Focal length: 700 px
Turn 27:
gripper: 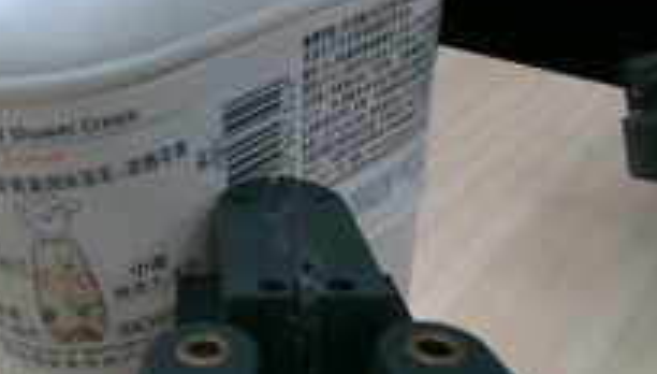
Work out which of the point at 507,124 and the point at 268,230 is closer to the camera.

The point at 268,230

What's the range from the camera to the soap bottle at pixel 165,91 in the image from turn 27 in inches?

3.3 in

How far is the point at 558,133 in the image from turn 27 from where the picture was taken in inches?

15.8 in

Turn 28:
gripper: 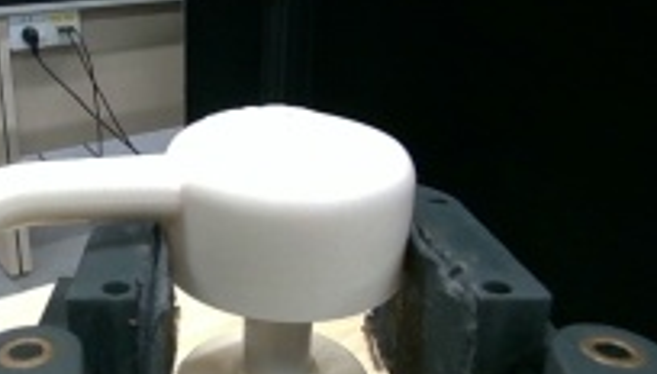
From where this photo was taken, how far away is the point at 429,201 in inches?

4.2 in

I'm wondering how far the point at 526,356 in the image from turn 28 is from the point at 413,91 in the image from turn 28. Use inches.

50.4 in

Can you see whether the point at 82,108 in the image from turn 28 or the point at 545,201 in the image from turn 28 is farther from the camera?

The point at 82,108 in the image from turn 28

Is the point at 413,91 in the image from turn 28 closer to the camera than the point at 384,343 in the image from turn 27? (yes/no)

No

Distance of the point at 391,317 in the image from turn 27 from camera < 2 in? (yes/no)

No

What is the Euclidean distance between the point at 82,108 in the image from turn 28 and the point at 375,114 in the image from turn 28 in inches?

29.7 in

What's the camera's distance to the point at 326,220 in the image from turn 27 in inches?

3.8 in

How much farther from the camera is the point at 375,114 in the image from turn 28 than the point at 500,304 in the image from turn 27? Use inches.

44.1 in

